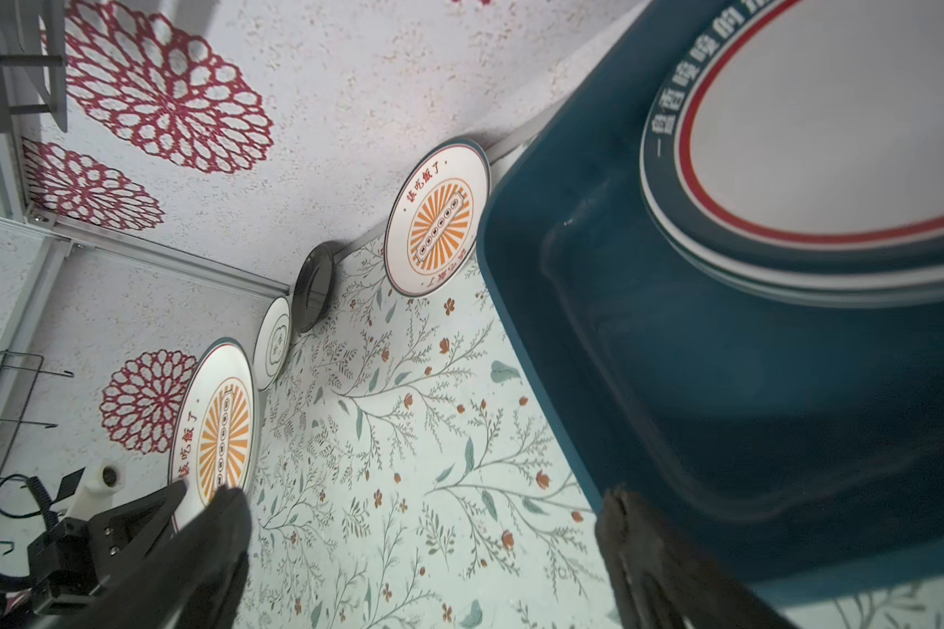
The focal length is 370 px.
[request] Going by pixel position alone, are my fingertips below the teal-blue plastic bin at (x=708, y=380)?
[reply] yes
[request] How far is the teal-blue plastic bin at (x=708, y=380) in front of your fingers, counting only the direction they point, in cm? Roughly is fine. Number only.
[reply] 10
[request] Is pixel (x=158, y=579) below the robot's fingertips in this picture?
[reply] yes
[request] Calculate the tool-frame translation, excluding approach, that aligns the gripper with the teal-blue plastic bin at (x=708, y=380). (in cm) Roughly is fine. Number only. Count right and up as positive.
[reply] 16, -4
